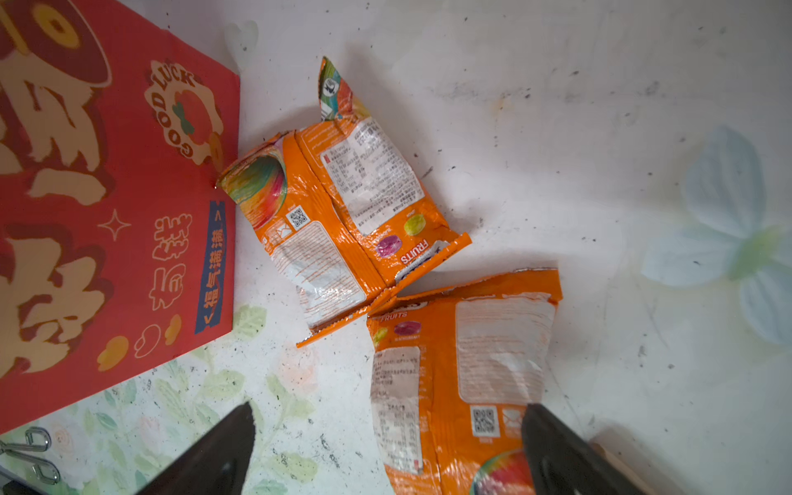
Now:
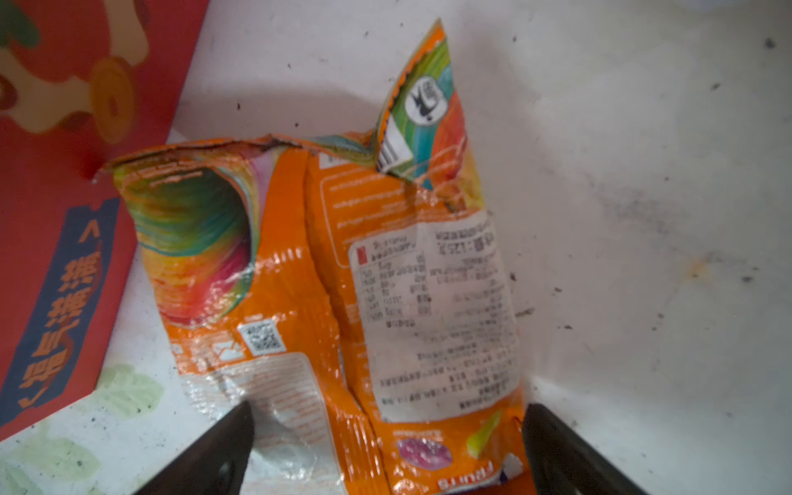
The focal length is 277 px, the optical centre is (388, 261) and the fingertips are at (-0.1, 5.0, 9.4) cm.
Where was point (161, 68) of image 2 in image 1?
[229, 133]
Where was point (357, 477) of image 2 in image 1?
[362, 274]
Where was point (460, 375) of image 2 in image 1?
[390, 198]
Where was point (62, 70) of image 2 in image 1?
[201, 140]
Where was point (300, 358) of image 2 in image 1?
[317, 224]
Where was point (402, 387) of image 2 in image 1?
[365, 214]
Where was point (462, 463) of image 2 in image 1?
[407, 241]
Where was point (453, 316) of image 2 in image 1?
[375, 171]
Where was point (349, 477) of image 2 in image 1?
[358, 276]
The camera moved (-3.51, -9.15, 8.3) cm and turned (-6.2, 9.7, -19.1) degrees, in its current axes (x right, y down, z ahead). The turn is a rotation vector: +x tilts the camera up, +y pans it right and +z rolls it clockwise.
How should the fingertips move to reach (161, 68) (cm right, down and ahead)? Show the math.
Same point in image 1: (229, 133)
Lens distortion: small, but non-square pixels can throw off triangulation
Estimated depth ≈ 10.1 cm
Right of the camera ≈ -8.3 cm
Down from the camera ≈ -6.6 cm
Offset = (right, down, depth) - fingertips = (-8.3, -6.6, 10.1) - (-0.1, 5.0, 9.4) = (-8.2, -11.6, 0.7) cm
If I closed now, would that point be between the fingertips? no
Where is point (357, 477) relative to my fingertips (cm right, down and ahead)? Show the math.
Same point in image 1: (362, 274)
Lens distortion: small
With the camera's turn undone = (362, 274) rotated by (6.2, -9.7, 19.1) degrees = (316, 227)
Shift in y = 227 - 477 = -250 px
Pixels from centre = 227 - 261 = -34 px
Depth = (focal length · move down - pixels from centre · move ahead) / shift = (277 · (-9.15) - (-34) · 8.3) / (-250) = (-2534.55 - (-282.2)) / (-250) = -2252.35 / (-250) = 9.0 cm
Right of the camera ≈ -1.0 cm
Down from the camera ≈ 6.5 cm
Offset = (right, down, depth) - fingertips = (-1.0, 6.5, 9.0) - (-0.1, 5.0, 9.4) = (-0.9, 1.5, -0.4) cm
If I closed now, would that point be between the fingertips? maybe
